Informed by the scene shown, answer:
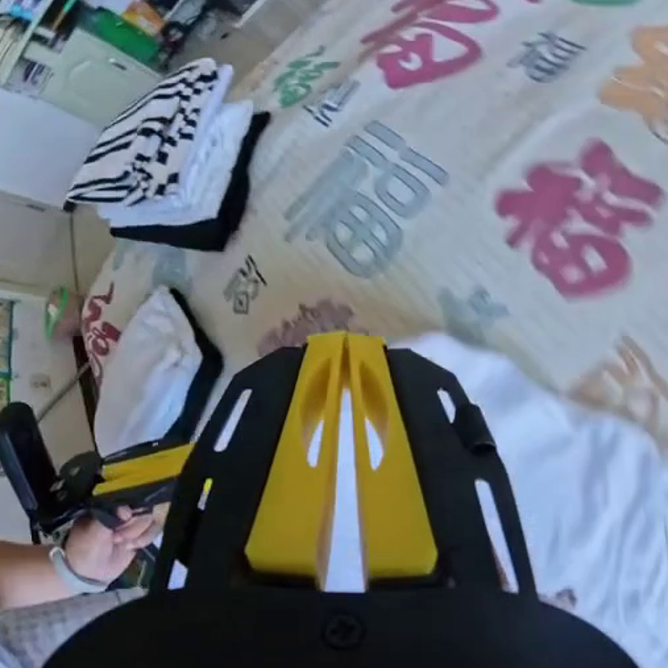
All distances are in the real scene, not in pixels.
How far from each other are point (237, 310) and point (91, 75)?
1.869 metres

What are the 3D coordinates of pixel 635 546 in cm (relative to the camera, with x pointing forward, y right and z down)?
(18.1, 21.3, 14.9)

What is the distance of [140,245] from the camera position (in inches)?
23.23

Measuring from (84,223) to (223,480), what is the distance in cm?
282.0

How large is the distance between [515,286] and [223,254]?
345 millimetres

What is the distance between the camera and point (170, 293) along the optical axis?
485 millimetres

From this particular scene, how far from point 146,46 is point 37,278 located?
148.0 centimetres

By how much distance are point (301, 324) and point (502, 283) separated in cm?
19.5

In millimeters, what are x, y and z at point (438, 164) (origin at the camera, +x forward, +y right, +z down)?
(311, 94, -156)

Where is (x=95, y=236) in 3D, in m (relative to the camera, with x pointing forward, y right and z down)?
(2.008, -1.492, -0.615)

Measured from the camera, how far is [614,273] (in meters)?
0.221

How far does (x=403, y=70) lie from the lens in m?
0.339

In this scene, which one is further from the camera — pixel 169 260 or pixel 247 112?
pixel 169 260

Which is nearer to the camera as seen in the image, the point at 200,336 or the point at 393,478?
the point at 393,478

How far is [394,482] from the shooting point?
2.78 inches

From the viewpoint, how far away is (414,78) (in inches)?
13.18

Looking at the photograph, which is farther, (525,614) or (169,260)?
(169,260)

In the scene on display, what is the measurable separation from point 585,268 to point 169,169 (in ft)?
1.297

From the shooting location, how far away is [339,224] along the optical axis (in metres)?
0.362

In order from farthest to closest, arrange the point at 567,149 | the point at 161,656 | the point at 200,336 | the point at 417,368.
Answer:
the point at 200,336, the point at 567,149, the point at 417,368, the point at 161,656

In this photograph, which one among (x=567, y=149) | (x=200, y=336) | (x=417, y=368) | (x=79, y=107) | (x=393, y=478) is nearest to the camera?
(x=393, y=478)

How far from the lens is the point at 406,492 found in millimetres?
68

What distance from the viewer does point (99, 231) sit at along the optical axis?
1.992 meters
